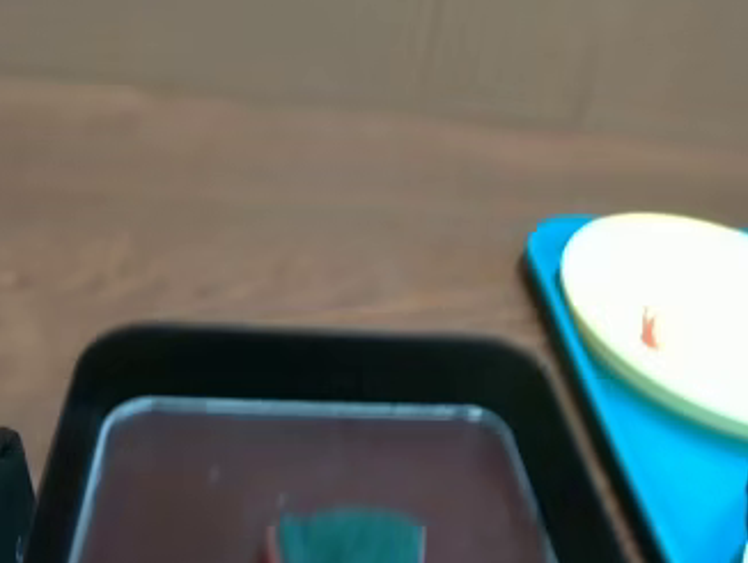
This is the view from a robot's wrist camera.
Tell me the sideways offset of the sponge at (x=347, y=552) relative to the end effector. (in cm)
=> Best guess: 1.4 centimeters to the left.
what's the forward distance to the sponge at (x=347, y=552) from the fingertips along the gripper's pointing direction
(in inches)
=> Approx. 3.7 inches.
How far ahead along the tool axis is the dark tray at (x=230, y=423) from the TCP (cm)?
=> About 16.6 centimeters, forward only.
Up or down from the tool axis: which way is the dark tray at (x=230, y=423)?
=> Move down.
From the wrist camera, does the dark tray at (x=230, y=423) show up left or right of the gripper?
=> The answer is left.
